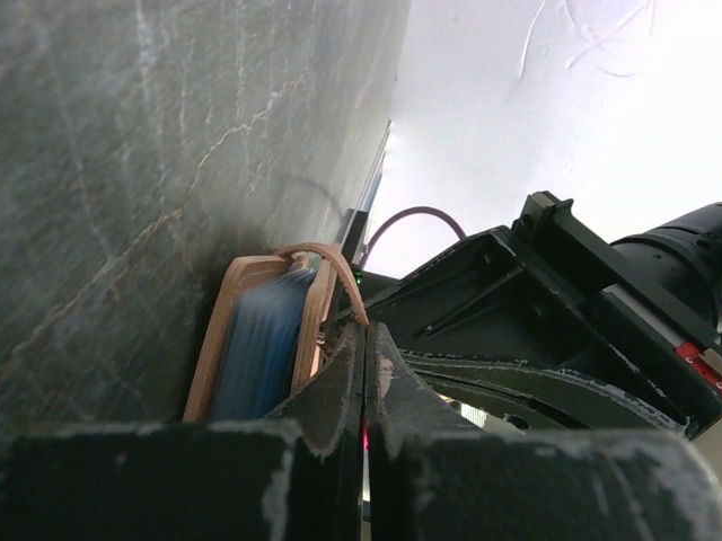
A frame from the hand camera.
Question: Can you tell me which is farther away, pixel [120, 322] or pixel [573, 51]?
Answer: Comparing pixel [120, 322] with pixel [573, 51], the object at greater depth is pixel [573, 51].

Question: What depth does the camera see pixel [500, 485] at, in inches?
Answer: From where the picture was taken, pixel [500, 485] is about 1.2 inches away.

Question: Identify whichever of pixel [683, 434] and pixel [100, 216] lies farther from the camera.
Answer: As for pixel [683, 434] and pixel [100, 216], the farther away is pixel [683, 434].

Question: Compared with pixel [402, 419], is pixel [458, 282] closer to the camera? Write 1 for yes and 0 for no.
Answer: 0

